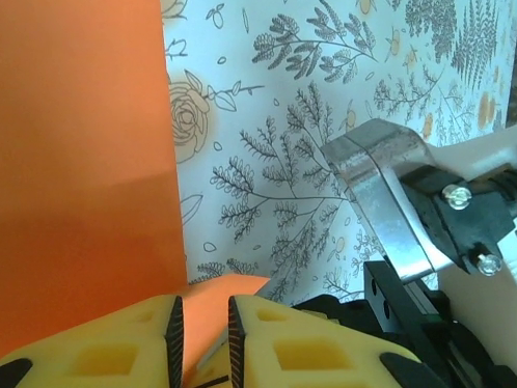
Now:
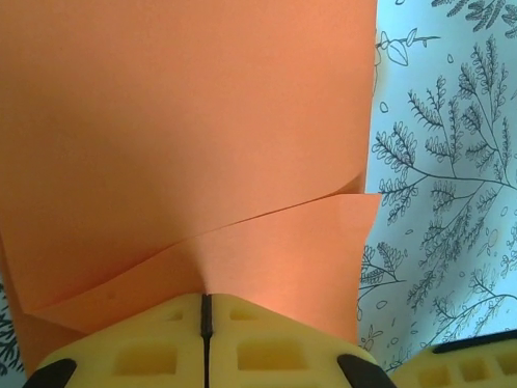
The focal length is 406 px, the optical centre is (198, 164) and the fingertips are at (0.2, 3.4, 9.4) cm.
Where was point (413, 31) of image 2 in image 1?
[238, 83]
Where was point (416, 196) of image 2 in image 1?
[260, 217]
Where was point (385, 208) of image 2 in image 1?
[230, 229]
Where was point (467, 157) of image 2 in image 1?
[305, 180]
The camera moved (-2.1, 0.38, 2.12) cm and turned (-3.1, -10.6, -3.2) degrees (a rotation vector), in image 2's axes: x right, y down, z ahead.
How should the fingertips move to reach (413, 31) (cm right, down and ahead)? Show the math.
In image 1: (238, 83)
Lens distortion: small
Corrected for the turn = (238, 83) rotated by (3.1, 10.6, 3.2) degrees = (323, 61)
Shift in x = 323 - 413 = -90 px
Pixels from centre = 323 - 198 = 125 px
Depth = (focal length * move right - pixels from centre * move ahead) / shift = (406 * (-2.1) - 125 * 2.12) / (-90) = (-852.6 - 265) / (-90) = -1117.6 / (-90) = 12.4 cm
Right of the camera = (x - centre x) * depth / focal length = (413 - 198) * 12.4 / 406 = 6.6 cm
Down from the camera = (y - centre y) * depth / focal length = (31 - 164) * 12.4 / 406 = -4.1 cm
Offset = (right, down, depth) - fingertips = (6.6, -4.1, 12.4) - (0.2, 3.4, 9.4) = (6.4, -7.5, 3.0) cm
Between the fingers? no
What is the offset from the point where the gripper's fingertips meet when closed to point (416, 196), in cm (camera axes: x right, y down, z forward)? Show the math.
In image 1: (260, 217)
Lens distortion: small
Corrected for the turn = (260, 217) rotated by (3.1, 10.6, 3.2) degrees = (337, 202)
Shift in x = 337 - 416 = -79 px
Pixels from centre = 337 - 198 = 139 px
Depth = (focal length * move right - pixels from centre * move ahead) / shift = (406 * (-2.1) - 139 * 2.12) / (-79) = (-852.6 - 294.68) / (-79) = -1147.28 / (-79) = 14.5 cm
Right of the camera = (x - centre x) * depth / focal length = (416 - 198) * 14.5 / 406 = 7.8 cm
Down from the camera = (y - centre y) * depth / focal length = (196 - 164) * 14.5 / 406 = 1.1 cm
Offset = (right, down, depth) - fingertips = (7.8, 1.1, 14.5) - (0.2, 3.4, 9.4) = (7.6, -2.3, 5.1) cm
Between the fingers? no
